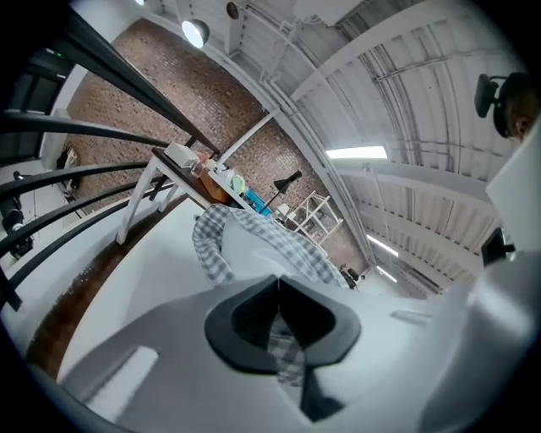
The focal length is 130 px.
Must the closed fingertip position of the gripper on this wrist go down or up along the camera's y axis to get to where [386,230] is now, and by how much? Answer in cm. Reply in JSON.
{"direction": "down", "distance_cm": 42.0}

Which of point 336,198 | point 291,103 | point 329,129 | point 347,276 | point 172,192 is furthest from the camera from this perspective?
point 336,198

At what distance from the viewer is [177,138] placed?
6.910ft

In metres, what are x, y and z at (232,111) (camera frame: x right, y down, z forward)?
(-0.916, -2.198, 2.246)

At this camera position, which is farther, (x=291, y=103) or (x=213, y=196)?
(x=291, y=103)

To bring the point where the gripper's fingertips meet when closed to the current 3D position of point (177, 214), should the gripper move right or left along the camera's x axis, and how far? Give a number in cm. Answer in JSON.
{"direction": "left", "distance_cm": 27.8}

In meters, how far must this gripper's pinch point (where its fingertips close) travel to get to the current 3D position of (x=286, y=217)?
3.245

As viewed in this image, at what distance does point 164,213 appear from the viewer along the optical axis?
4.137 feet

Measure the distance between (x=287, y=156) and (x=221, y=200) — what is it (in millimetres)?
2627

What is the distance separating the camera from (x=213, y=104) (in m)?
2.075

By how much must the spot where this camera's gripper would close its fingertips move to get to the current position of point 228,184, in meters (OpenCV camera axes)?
(-0.271, -0.217, 0.590)

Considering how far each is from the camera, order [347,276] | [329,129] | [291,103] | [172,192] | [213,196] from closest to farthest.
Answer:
[213,196]
[172,192]
[291,103]
[329,129]
[347,276]

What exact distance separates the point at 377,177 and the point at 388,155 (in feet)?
2.568

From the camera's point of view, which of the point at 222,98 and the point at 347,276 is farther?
the point at 347,276

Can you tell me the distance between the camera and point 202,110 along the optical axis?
2.052m

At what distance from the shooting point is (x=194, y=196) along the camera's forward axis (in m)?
0.632

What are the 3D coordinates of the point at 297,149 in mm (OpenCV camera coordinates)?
(573, -1580, 2936)

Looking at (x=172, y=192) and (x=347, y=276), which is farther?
(x=347, y=276)

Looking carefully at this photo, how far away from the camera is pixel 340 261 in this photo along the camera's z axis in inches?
188.54

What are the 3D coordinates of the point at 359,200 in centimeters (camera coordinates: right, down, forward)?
(269.8, -39.6, 362.7)

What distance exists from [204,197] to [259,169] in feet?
7.815

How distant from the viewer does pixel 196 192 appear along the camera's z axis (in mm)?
625

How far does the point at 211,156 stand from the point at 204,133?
0.592m

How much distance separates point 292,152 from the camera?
9.591ft

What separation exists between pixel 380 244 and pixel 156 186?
501.6 centimetres

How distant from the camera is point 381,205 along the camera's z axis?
2.371m

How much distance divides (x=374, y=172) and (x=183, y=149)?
2664 mm
